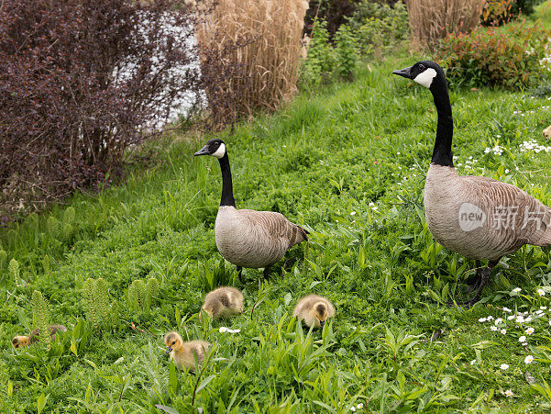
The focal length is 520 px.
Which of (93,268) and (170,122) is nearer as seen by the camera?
(93,268)

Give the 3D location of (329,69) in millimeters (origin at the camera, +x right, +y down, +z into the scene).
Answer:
(1173, -2970, 11164)

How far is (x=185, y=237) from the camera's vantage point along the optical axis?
5.82m

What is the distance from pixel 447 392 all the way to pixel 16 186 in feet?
18.9

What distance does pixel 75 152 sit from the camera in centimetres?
733

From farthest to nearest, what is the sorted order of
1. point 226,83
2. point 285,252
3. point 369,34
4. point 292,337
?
point 369,34, point 226,83, point 285,252, point 292,337

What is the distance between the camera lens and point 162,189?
7042mm

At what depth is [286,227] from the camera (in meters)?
4.87

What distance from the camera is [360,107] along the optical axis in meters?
8.68

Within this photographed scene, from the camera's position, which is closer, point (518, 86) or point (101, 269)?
point (101, 269)

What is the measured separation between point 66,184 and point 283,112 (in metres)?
3.68

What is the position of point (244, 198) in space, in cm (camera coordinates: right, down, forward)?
(-40, -11, 668)

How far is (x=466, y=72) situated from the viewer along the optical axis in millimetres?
9004

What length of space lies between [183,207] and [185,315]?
218 cm

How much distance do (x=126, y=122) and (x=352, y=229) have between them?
393cm

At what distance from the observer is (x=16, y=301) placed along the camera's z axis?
511 cm

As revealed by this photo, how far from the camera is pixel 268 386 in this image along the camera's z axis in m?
3.15

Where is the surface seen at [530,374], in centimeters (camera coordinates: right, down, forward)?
(166, 109, 328)

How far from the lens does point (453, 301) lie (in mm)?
4117

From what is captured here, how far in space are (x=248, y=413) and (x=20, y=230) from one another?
15.1 feet

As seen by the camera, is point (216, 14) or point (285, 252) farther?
point (216, 14)

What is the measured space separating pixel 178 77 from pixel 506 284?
233 inches

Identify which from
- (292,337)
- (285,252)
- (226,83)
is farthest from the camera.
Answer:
(226,83)
